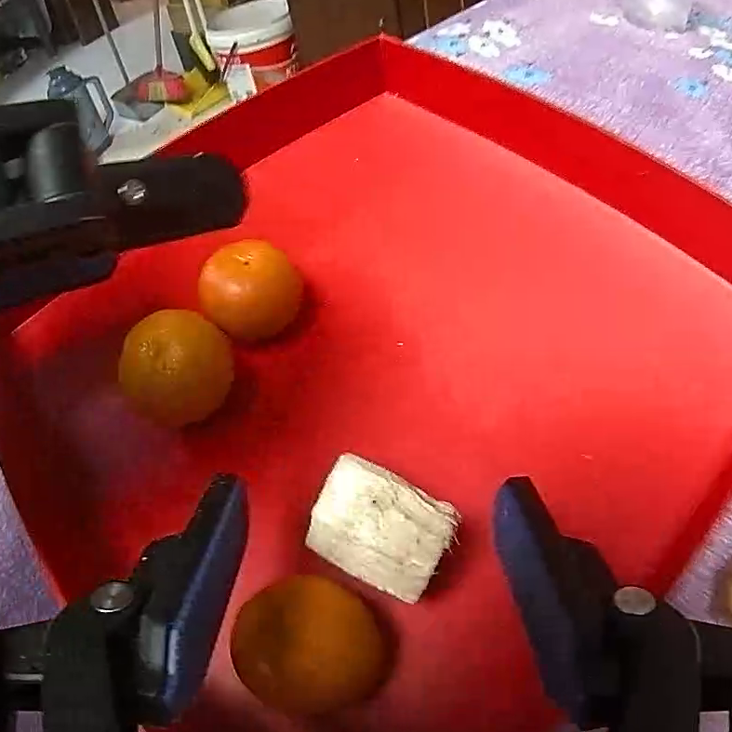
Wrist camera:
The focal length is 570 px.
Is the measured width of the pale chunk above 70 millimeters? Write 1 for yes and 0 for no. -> 0
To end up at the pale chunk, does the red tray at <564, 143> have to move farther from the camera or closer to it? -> closer
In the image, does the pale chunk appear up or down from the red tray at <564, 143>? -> down
